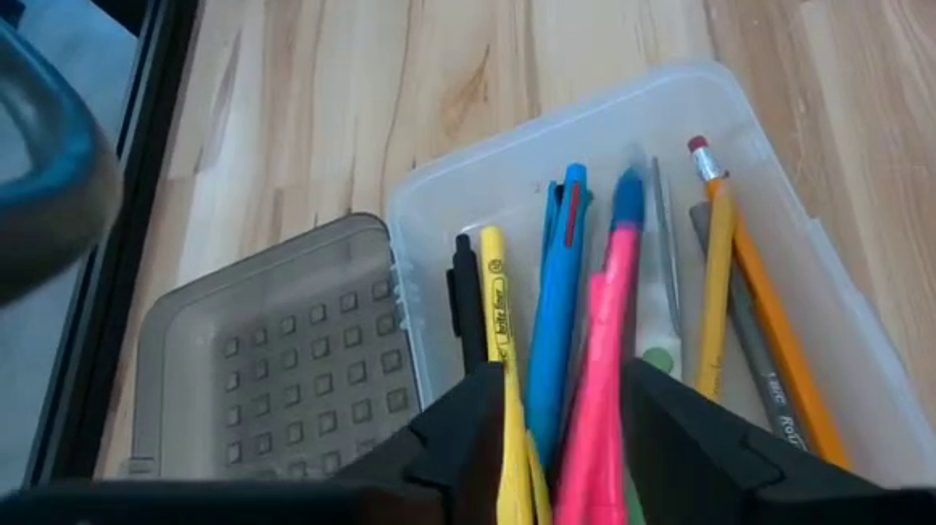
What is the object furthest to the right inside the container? An orange pencil with an eraser
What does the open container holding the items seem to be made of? Translucent plastic
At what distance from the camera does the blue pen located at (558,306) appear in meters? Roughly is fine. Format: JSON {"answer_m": 0.18}
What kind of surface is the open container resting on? A light wooden surface
